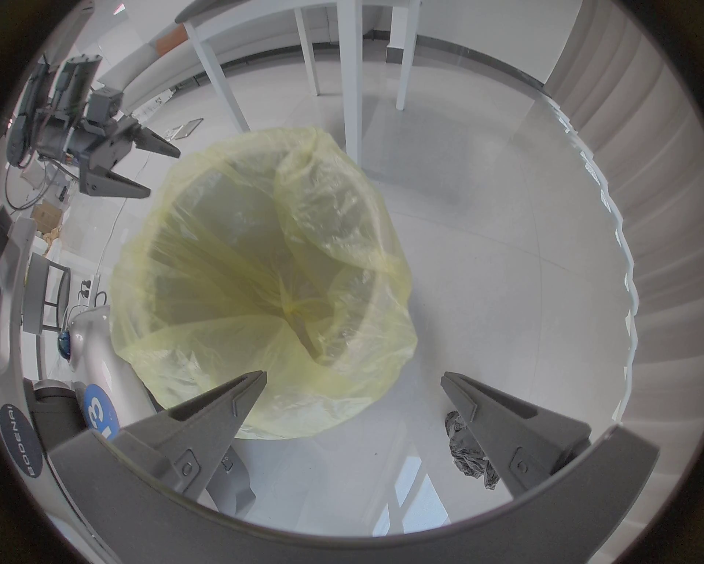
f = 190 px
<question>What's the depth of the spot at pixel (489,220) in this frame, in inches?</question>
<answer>Roughly 14.3 inches</answer>
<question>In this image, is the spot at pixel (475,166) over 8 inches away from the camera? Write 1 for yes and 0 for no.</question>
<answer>1</answer>
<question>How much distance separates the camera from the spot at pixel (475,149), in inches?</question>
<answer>Roughly 16.5 inches</answer>
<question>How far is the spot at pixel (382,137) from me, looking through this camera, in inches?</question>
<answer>Roughly 17.2 inches</answer>
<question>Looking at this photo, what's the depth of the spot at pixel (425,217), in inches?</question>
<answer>Roughly 14.6 inches</answer>
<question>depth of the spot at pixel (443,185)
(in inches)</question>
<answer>Roughly 15.3 inches</answer>
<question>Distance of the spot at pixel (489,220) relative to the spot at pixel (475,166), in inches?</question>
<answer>Roughly 6.9 inches</answer>
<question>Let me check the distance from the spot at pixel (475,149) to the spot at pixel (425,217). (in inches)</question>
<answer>Roughly 12.9 inches</answer>
